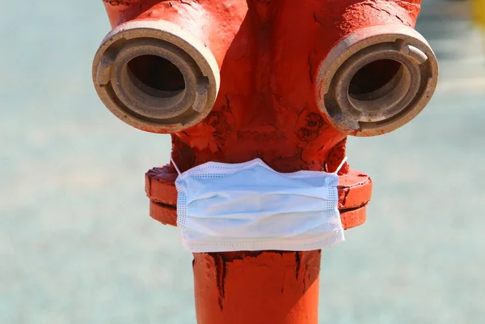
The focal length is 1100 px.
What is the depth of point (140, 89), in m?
1.082
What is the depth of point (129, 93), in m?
1.068
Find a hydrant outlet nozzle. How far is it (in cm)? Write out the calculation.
Position in the image: (156, 75)
Opposite edges: (96, 53), (214, 100)
Span in pixels = √((214 - 96)² + (100 - 53)²) = 127 px
Real span ≈ 12.2 cm
Depth = focal length × real span / span in pixels = 1100 × 12.2 / 127 = 105.7 cm
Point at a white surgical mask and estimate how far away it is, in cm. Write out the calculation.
Position in the image: (256, 209)
Opposite edges: (177, 204), (339, 214)
Span in pixels = √((339 - 177)² + (214 - 204)²) = 162 px
Real span ≈ 16.7 cm
Depth = focal length × real span / span in pixels = 1100 × 16.7 / 162 = 113.4 cm
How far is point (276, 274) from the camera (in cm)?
118.5
